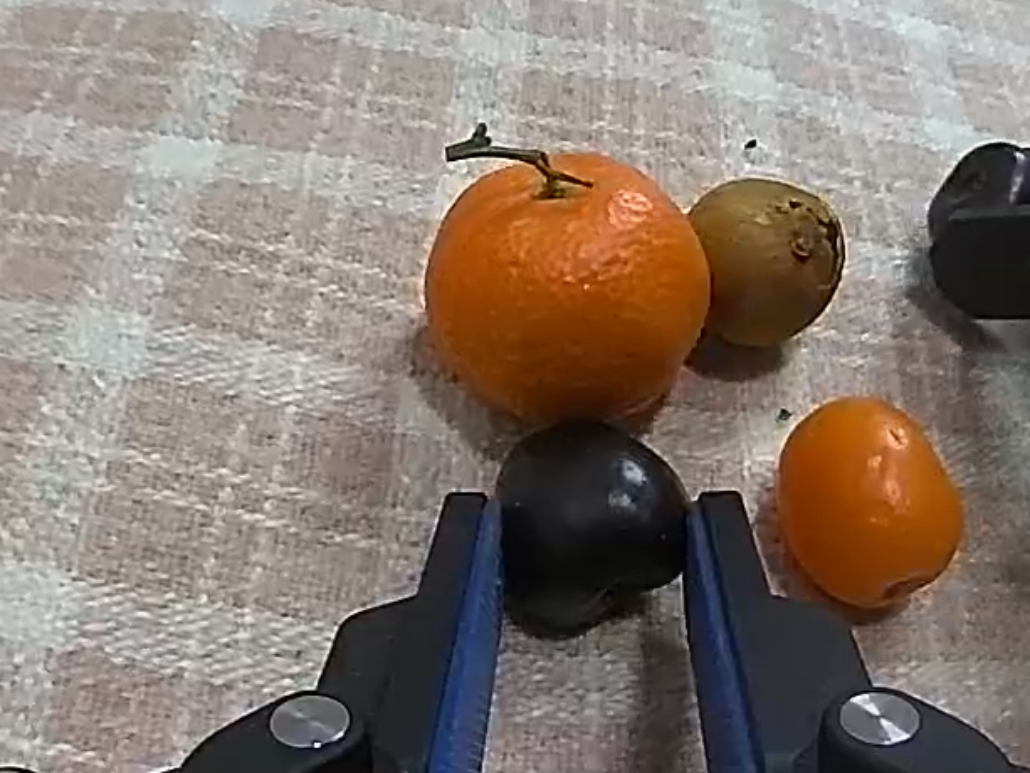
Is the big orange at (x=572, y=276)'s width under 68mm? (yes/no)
yes
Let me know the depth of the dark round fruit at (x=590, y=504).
approximately 116mm
